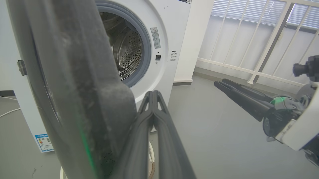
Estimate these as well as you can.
Estimate depth: the spot at pixel (223, 157).
Answer: 2.2 ft.
Distance from the spot at pixel (223, 157) to the spot at pixel (208, 35)?
Answer: 5.3 ft.
Give the depth of the spot at pixel (269, 23) relative to the camera.
Answer: 4.7 ft.
Depth of the white railing at (269, 48) from the viewer?
Answer: 5.0 ft.
What's the depth of the spot at pixel (208, 35) in this frame?
Answer: 5.8 ft.
i need the depth for the spot at pixel (262, 55)
Answer: 5.2 ft.
Is it the spot at pixel (171, 105) or the spot at pixel (206, 76) that's farther from the camera?
Answer: The spot at pixel (206, 76).
camera to the spot at pixel (231, 113) distance pls
Answer: 3.6 ft.
